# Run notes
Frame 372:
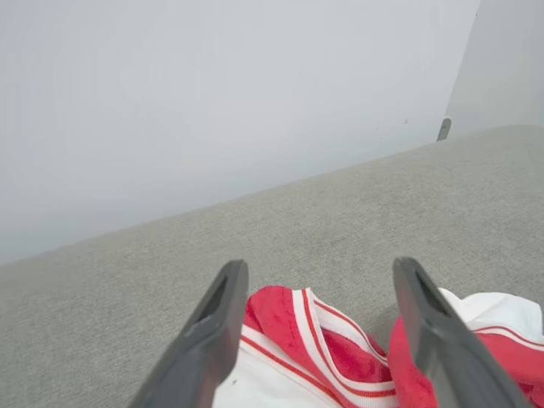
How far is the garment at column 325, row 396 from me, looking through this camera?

It's about 241 millimeters away.

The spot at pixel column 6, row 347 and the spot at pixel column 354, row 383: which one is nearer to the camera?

Closer: the spot at pixel column 354, row 383

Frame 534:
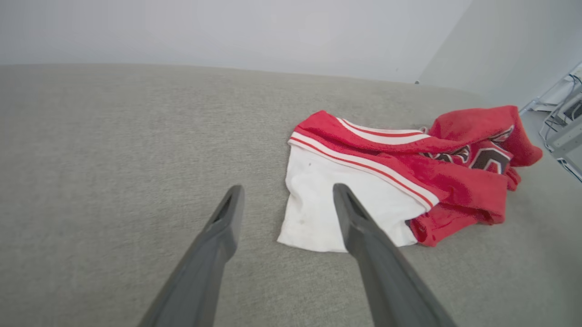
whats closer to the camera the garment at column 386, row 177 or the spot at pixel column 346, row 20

The garment at column 386, row 177.

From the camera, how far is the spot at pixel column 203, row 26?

Roughly 403 millimeters.

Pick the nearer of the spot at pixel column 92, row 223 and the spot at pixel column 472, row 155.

It looks like the spot at pixel column 92, row 223 is nearer.

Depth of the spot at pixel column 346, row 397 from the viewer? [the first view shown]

About 230 millimeters from the camera.

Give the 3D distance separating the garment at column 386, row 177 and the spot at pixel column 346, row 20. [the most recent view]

About 415 millimeters.

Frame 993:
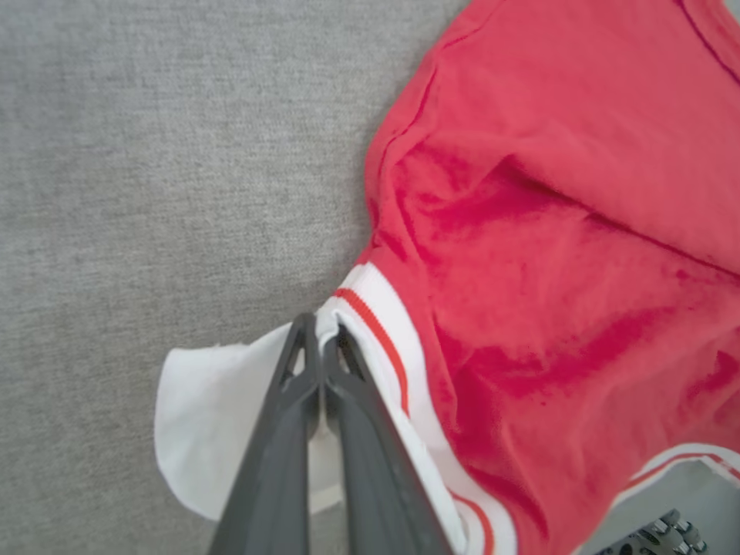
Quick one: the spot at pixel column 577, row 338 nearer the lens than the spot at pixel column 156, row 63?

No.

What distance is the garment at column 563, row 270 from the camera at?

I'd say 156 millimeters.

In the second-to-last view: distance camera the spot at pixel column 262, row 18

Around 427 millimeters.

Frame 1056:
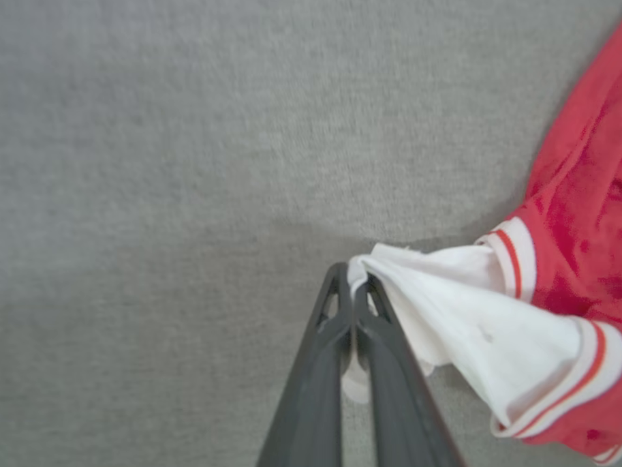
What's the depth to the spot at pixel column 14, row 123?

Roughly 134 millimeters.

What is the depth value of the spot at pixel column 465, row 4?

Looks like 147 millimeters.

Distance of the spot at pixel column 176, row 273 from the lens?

Depth: 133 millimeters.

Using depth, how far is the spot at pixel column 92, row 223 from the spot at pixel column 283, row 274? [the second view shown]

The distance is about 147 millimeters.

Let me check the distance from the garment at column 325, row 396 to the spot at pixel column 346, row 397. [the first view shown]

The distance is about 17 millimeters.

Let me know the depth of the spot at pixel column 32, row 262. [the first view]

The spot at pixel column 32, row 262 sits about 382 millimeters away.

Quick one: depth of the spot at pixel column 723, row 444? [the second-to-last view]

195 millimeters or so.

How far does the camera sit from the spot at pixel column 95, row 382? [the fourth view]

I'd say 131 millimeters.

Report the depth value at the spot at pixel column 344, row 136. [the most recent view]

That's 138 millimeters.

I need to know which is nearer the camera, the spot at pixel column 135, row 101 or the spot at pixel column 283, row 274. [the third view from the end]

The spot at pixel column 283, row 274 is nearer the lens.

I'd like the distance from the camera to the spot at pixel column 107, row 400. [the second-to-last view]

The camera is 95 millimeters from the spot at pixel column 107, row 400.

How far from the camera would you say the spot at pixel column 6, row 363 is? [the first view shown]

Estimated at 296 millimeters.

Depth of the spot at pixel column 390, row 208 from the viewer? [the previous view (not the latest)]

Maybe 119 millimeters.

